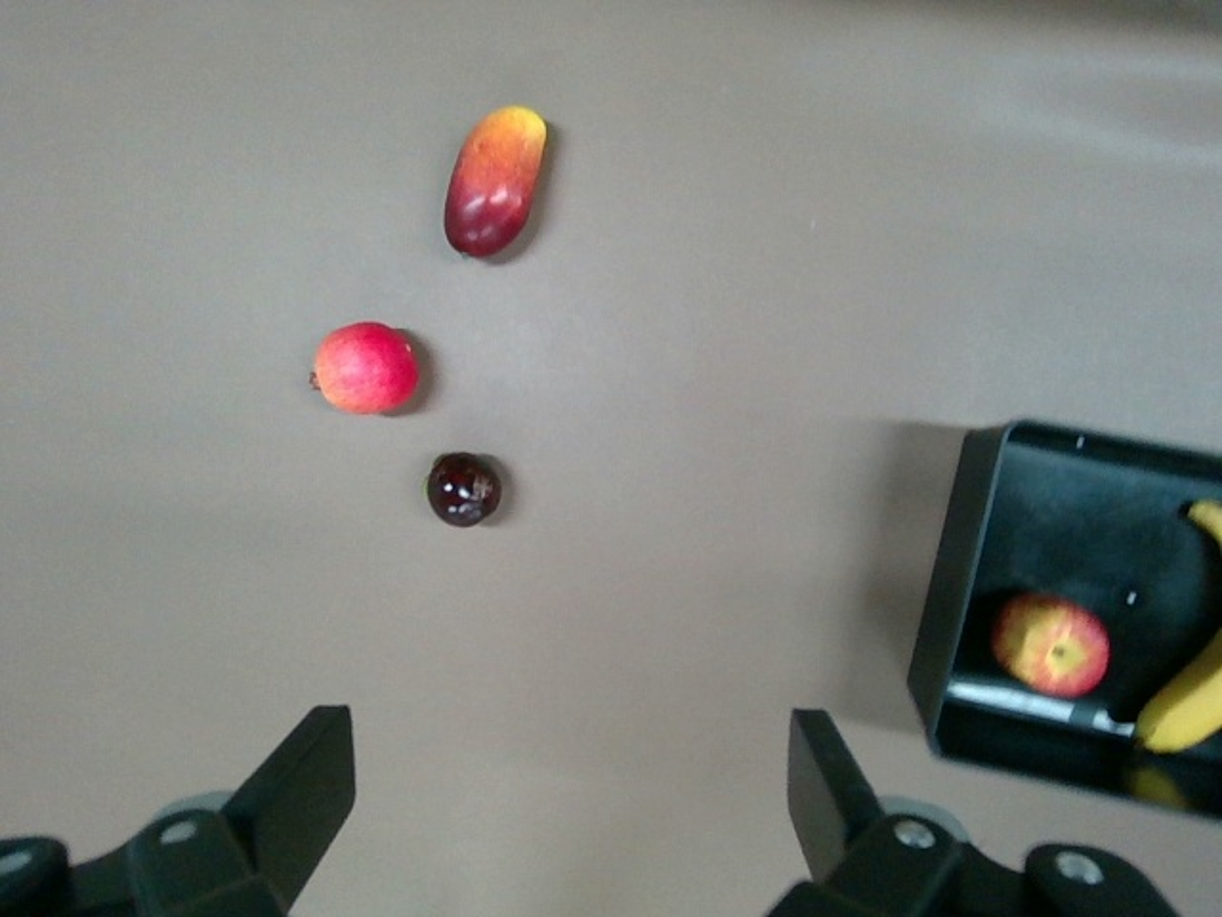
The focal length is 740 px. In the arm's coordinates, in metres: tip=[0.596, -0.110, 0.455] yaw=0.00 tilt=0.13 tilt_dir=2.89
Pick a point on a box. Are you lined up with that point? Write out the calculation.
Box: at (965, 572)
Going straight down, the gripper lands at: (677, 510)
Gap right in the image ≈ 0.202 m
Gap up in the image ≈ -0.033 m
Image right, in the arm's axes = (cos(yaw), sin(yaw)) = (cos(0.00), sin(0.00)) = (1.000, 0.000)
Image up, in the arm's axes = (-sin(yaw), cos(yaw)) = (0.000, 1.000)
Move = gap right × image right + gap up × image up = 0.202 × (1.000, 0.000) + (-0.033) × (0.000, 1.000) = (0.202, -0.033) m
Target = tip + move = (0.596, -0.110) + (0.202, -0.033) = (0.798, -0.143) m
Distance to move = √(0.202² + (-0.033)²) = 0.205 m
Lined up (within 0.02 m)? 0.205 ≥ 0.02, so no
